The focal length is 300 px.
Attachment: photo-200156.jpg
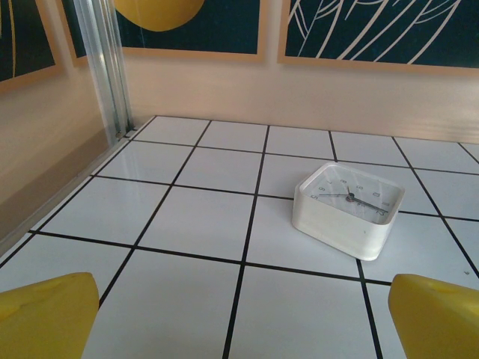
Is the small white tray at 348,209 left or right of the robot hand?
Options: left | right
right
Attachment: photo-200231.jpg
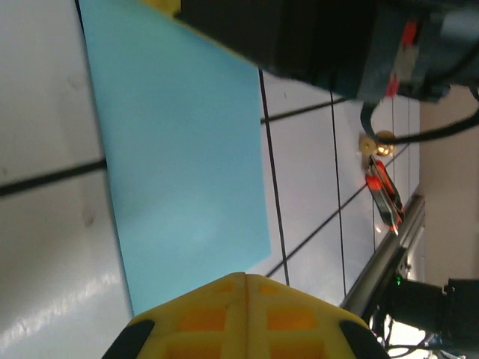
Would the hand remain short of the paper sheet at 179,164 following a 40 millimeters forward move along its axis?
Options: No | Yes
Yes
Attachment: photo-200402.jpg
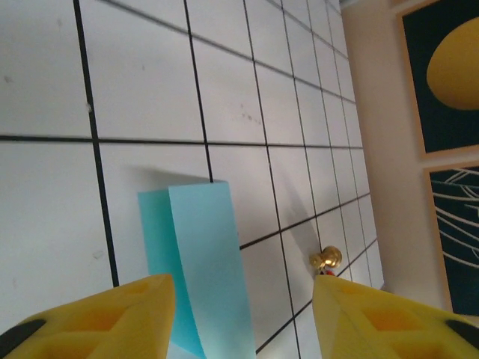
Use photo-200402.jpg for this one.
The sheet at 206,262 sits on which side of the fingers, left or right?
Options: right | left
left
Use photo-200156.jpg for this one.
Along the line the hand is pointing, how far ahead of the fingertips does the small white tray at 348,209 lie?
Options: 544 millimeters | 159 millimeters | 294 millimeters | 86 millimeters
159 millimeters
